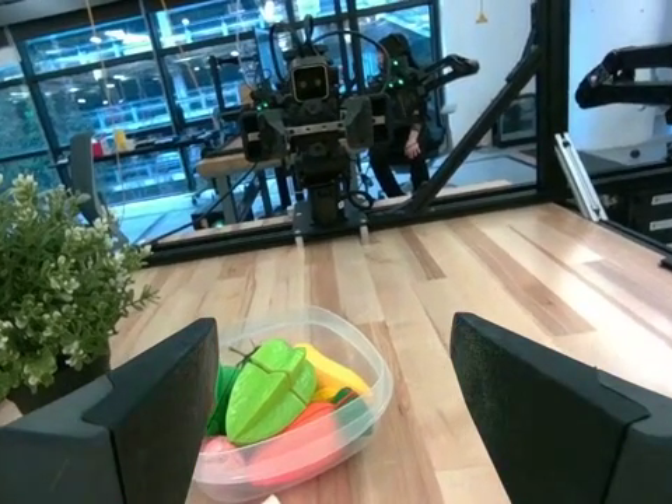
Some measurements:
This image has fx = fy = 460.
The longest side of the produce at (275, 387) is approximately 7 cm.
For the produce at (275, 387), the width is 5 cm.
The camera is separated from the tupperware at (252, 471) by 28 cm.
